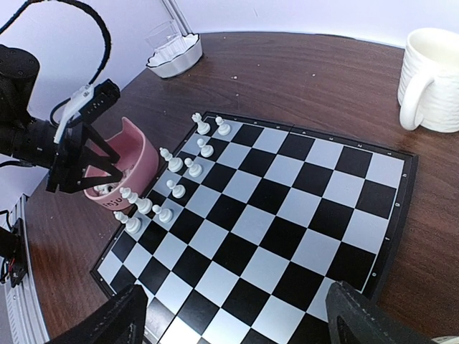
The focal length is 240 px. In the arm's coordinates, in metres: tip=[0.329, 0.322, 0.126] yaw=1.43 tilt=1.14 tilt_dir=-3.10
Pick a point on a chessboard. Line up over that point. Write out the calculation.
Chessboard: pixel (292, 211)
Spot straight below the gripper: (283, 315)
Offset right in the picture ≈ 0.017 m
Offset up in the picture ≈ 0.090 m
Picture right, in the arm's axes = (cos(yaw), sin(yaw)) = (cos(1.43), sin(1.43)) = (0.140, 0.990)
Picture up, in the arm's axes = (-sin(yaw), cos(yaw)) = (-0.990, 0.140)
Move = offset right × picture right + offset up × picture up = 0.017 × (0.140, 0.990) + 0.090 × (-0.990, 0.140) = (-0.087, 0.029) m
Target = tip + move = (0.329, 0.322) + (-0.087, 0.029) = (0.242, 0.351) m
Distance to move = √((-0.087)² + 0.029²) = 0.092 m
Already lined up (within 0.02 m)? 0.092 ≥ 0.02, so no
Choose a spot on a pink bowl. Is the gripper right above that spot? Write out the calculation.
Pink bowl: pixel (140, 160)
Spot straight below the gripper: (283, 315)
Offset right in the picture ≈ -0.157 m
Offset up in the picture ≈ 0.187 m
Picture right, in the arm's axes = (cos(yaw), sin(yaw)) = (cos(1.43), sin(1.43)) = (0.140, 0.990)
Picture up, in the arm's axes = (-sin(yaw), cos(yaw)) = (-0.990, 0.140)
Move = offset right × picture right + offset up × picture up = -0.157 × (0.140, 0.990) + 0.187 × (-0.990, 0.140) = (-0.207, -0.129) m
Target = tip + move = (0.329, 0.322) + (-0.207, -0.129) = (0.122, 0.193) m
Distance to move = √((-0.207)² + (-0.129)²) = 0.244 m
Lined up (within 0.02 m)? 0.244 ≥ 0.02, so no
